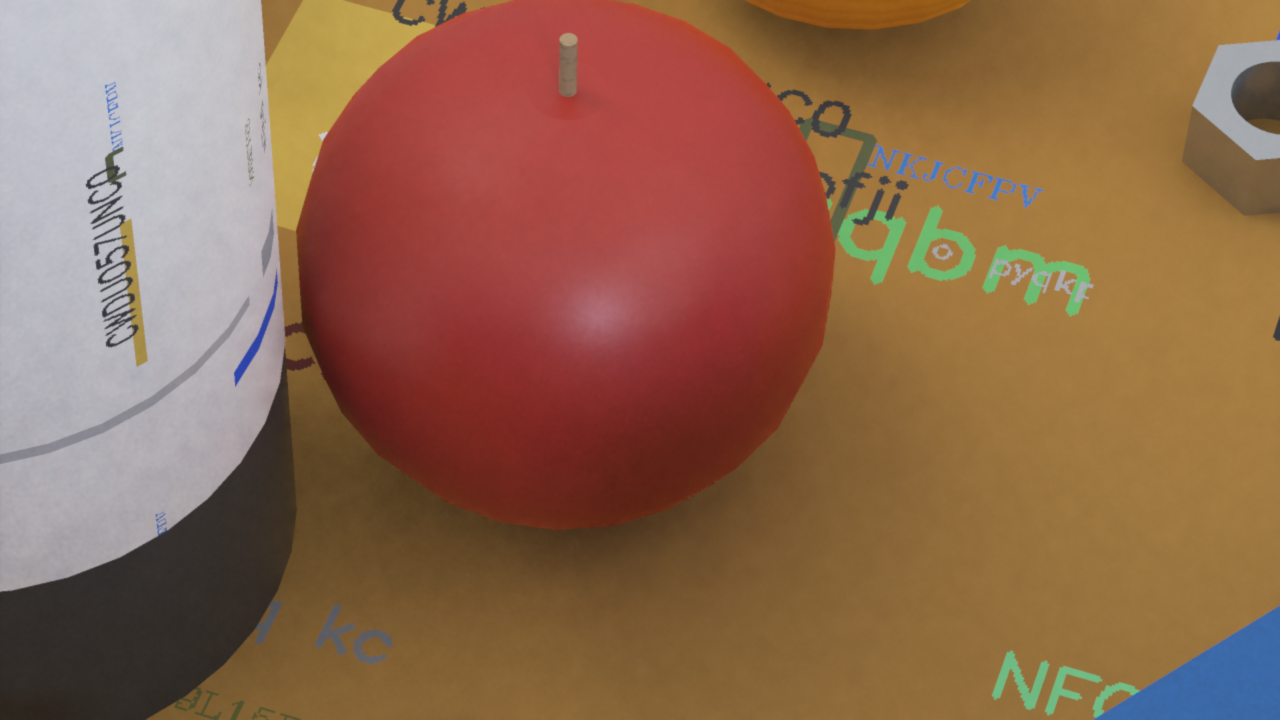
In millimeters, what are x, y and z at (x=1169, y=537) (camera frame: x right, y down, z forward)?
(80, 27, 594)

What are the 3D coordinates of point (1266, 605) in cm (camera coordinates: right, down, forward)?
(9.4, 3.7, 58.6)

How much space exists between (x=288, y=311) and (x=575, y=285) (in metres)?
0.092

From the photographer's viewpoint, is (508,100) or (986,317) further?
(986,317)

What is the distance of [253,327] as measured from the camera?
1.757ft

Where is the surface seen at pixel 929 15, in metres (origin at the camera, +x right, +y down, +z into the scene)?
(0.047, -0.056, 0.642)

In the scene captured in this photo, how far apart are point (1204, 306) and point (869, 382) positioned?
0.056m

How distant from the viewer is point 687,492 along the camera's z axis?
22.34 inches

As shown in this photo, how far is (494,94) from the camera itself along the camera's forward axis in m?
0.551

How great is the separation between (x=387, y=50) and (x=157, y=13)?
0.186 meters

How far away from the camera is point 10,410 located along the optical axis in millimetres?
505

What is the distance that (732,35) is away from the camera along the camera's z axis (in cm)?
66.0

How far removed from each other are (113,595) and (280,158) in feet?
0.385

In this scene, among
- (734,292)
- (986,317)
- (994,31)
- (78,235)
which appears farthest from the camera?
(994,31)

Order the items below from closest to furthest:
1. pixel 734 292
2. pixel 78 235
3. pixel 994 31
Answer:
pixel 78 235 < pixel 734 292 < pixel 994 31

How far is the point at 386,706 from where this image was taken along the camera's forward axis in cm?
57.1

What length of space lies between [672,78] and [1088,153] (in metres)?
0.113

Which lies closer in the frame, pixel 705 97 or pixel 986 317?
pixel 705 97

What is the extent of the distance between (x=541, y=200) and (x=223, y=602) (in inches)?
3.04

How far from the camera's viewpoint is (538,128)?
54.6 cm

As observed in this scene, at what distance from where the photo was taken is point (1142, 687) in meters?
0.576

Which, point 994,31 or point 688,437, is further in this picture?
point 994,31

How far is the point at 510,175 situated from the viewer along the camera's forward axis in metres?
0.543
